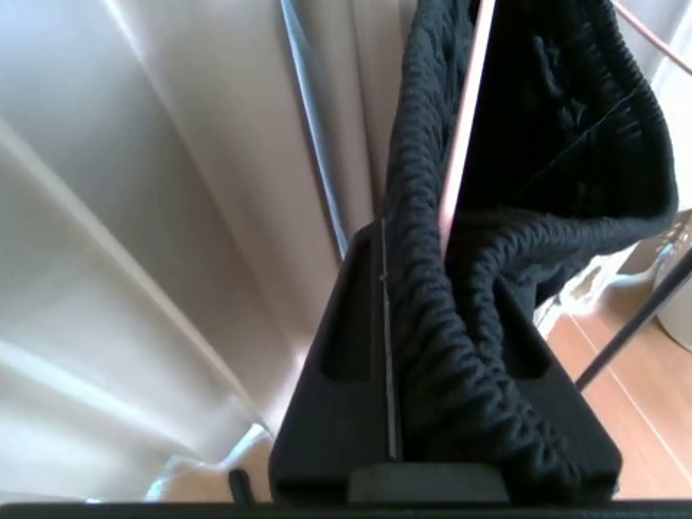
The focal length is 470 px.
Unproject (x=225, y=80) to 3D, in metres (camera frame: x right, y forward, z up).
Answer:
(-0.098, 0.392, 0.147)

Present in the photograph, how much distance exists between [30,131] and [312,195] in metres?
0.244

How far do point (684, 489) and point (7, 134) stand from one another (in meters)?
1.298

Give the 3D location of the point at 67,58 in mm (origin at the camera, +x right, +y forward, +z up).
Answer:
(-195, 341, 141)

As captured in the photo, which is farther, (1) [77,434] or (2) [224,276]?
(1) [77,434]

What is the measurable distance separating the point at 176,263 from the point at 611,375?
1075mm

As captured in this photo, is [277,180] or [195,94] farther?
[277,180]

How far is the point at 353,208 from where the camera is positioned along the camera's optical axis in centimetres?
53.9

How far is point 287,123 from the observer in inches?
16.96

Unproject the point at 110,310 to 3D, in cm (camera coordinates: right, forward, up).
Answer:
(-27.7, 57.3, -6.1)

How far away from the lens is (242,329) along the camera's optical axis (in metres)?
0.716

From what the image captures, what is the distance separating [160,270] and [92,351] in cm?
17.8

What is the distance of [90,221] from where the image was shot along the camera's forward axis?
0.455 meters

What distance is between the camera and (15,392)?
638mm

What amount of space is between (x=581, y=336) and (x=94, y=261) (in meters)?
1.141

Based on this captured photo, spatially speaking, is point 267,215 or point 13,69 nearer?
point 13,69

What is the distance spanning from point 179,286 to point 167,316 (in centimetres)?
6.5

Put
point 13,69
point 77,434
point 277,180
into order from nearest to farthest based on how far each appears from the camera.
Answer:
point 13,69, point 277,180, point 77,434

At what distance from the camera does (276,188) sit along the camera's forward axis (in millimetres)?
500

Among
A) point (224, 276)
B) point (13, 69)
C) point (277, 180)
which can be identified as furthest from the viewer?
point (224, 276)

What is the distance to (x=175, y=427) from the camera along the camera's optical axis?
0.895 meters

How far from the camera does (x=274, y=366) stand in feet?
2.817

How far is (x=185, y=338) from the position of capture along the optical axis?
0.658 m
